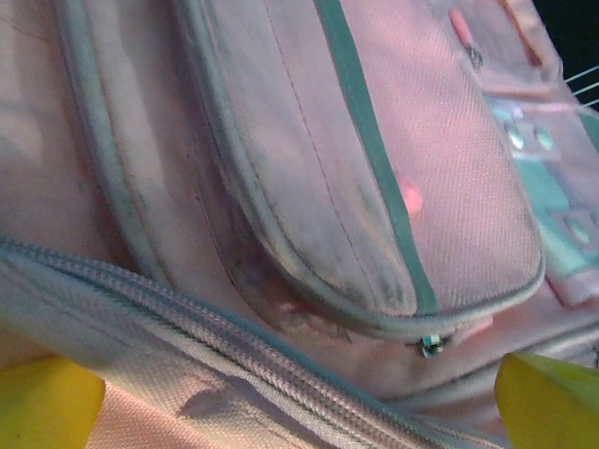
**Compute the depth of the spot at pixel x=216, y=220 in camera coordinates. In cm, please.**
11.2 centimeters or so.

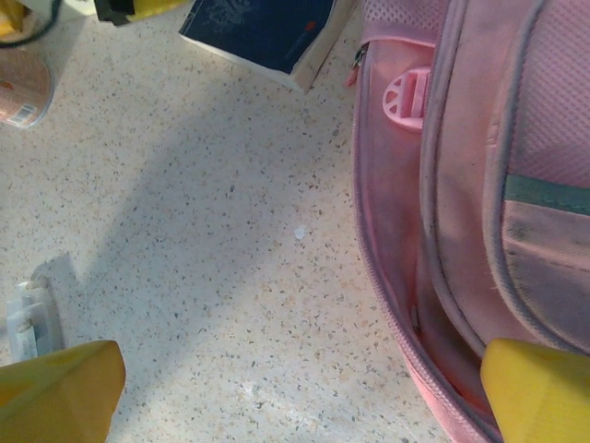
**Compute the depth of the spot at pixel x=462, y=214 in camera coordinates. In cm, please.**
15.5 centimeters or so.

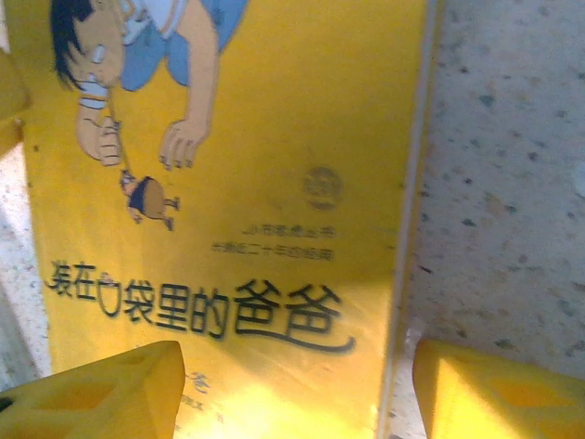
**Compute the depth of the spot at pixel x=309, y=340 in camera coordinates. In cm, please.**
9.1 centimeters or so.

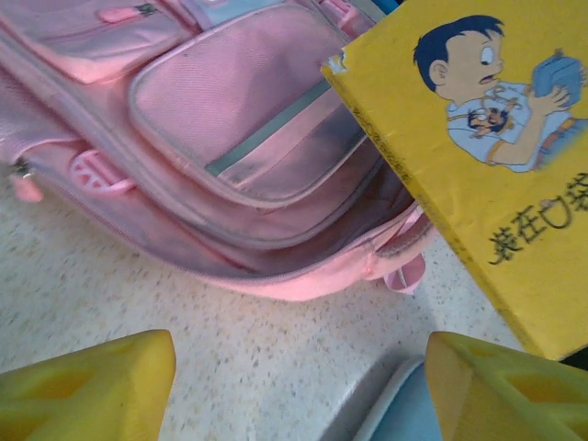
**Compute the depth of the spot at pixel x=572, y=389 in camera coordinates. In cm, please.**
6.5 centimeters or so.

